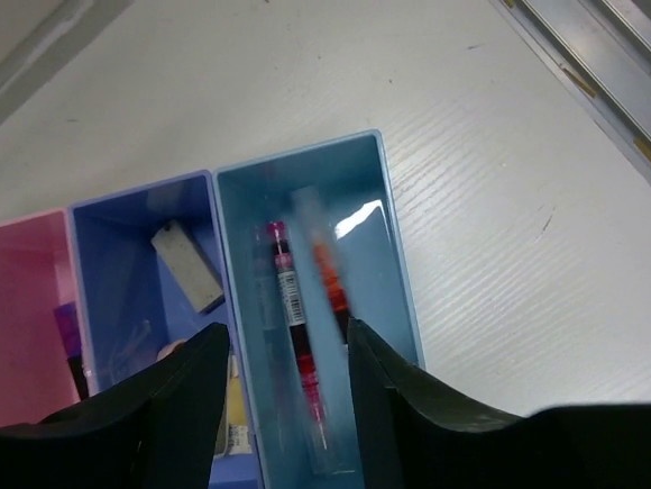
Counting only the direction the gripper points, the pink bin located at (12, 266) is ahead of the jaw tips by 0.086 metres.
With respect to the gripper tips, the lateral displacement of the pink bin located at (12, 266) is 0.162 metres to the left.
